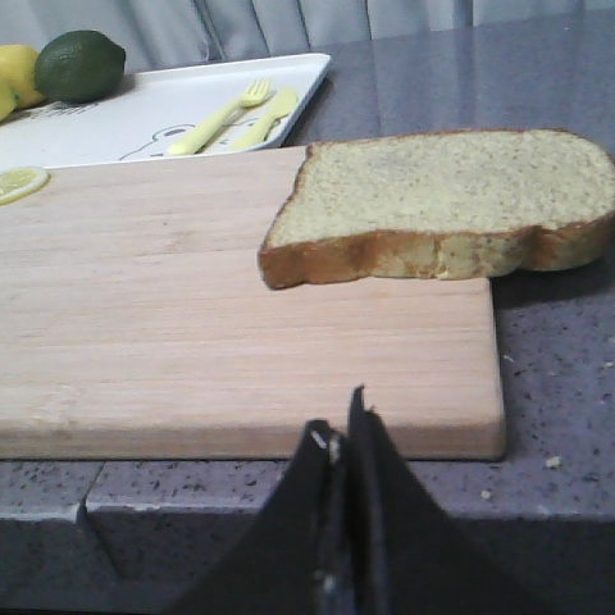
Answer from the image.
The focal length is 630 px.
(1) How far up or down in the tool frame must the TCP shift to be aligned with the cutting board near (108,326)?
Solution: down: 29 millimetres
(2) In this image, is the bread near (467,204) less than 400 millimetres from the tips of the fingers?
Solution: yep
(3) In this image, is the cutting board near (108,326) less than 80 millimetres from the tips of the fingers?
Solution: nope
